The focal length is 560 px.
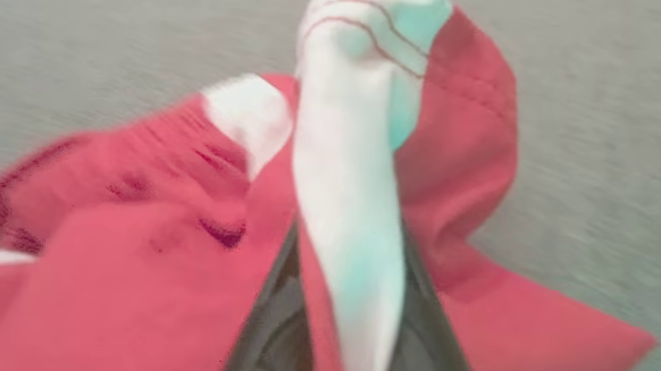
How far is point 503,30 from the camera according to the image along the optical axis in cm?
21.6

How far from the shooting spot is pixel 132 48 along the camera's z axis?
0.262m

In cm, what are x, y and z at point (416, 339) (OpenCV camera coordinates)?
(1.0, 1.9, 6.9)

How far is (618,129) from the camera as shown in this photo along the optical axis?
0.565 ft

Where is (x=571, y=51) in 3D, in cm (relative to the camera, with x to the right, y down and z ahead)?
(8.8, -4.9, 20.0)

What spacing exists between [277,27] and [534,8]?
0.109m

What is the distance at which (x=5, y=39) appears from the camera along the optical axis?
29.8cm

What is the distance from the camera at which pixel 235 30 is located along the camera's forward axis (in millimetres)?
254

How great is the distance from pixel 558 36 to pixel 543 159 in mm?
64

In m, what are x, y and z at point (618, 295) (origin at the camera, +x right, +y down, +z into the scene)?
(0.073, 0.028, 0.140)

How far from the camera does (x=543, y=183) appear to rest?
165 millimetres

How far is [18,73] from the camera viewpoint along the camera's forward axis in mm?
272

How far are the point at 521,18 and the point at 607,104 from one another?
59mm

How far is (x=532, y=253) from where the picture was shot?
15.2cm

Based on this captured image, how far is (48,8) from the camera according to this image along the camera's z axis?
0.312 meters
